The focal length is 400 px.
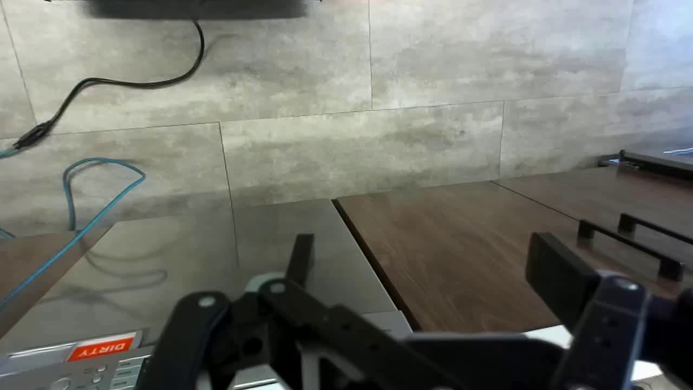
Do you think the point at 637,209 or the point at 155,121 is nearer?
the point at 637,209

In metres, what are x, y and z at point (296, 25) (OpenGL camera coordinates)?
(-0.142, 0.468, -1.075)

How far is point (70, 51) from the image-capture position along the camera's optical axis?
100.6 cm

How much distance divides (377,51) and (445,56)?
0.212 m

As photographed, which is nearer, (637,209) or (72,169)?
(637,209)

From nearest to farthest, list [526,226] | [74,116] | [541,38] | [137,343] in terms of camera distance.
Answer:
[137,343] → [526,226] → [74,116] → [541,38]

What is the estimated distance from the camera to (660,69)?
1.349 metres

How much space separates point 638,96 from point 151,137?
156.9cm

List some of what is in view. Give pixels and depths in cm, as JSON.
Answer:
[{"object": "single button", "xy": [128, 371], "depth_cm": 49.8}]

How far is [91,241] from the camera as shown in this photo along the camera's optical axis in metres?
0.926

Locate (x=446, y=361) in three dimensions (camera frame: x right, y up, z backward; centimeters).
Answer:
(2.2, -3.6, -8.9)

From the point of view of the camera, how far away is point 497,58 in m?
1.222

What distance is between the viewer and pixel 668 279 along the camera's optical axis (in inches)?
25.53

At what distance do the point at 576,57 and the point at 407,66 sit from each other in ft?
1.866

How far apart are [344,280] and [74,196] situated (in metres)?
0.879

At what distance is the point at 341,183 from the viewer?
122.9 cm

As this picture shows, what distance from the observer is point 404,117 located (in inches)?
48.06

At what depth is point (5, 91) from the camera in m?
1.006
